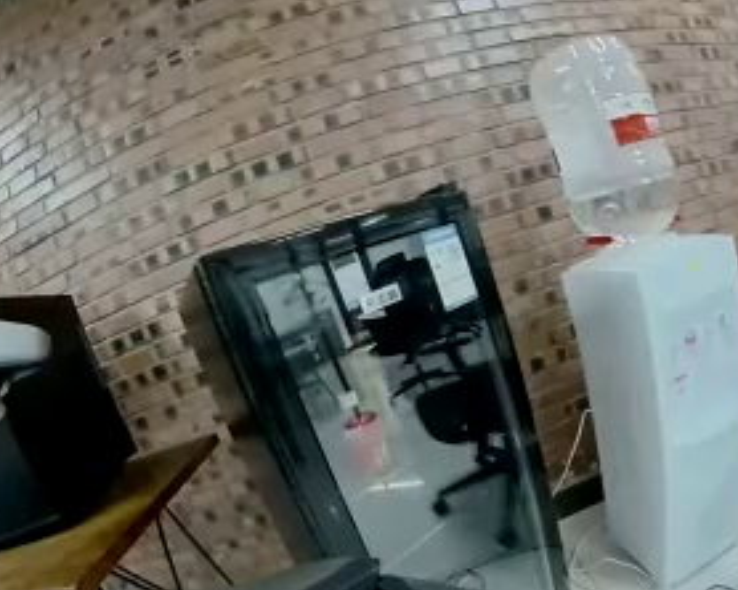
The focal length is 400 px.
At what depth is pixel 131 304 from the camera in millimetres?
1078

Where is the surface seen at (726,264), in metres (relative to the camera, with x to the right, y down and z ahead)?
(0.751, -0.091, 0.688)

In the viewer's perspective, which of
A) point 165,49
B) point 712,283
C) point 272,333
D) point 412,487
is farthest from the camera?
point 165,49

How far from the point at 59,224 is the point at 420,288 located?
3.815ft

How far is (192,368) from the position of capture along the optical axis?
3.588 ft

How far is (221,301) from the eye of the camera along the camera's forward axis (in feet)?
1.297

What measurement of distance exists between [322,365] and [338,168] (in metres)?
0.791

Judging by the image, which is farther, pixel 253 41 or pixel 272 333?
pixel 253 41

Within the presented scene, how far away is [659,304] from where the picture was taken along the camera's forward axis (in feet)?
2.212

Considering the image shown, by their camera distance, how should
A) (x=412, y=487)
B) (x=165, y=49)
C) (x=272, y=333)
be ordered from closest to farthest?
(x=272, y=333)
(x=412, y=487)
(x=165, y=49)

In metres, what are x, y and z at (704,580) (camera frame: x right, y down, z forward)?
(0.865, 0.688, 0.672)

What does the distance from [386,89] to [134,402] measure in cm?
117.7

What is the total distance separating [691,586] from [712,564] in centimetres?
9.3

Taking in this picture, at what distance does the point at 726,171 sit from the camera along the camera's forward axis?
3.841ft

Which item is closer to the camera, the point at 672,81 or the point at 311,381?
the point at 311,381

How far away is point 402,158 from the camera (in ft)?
3.639

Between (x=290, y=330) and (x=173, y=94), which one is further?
(x=173, y=94)

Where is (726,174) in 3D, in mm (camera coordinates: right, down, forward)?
(1285, -488, 1171)

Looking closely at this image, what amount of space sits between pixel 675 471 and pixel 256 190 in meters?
1.247

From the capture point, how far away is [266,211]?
1.093 m

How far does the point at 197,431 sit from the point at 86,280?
1.868 ft

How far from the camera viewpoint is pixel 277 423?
406 mm

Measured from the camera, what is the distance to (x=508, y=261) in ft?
3.725
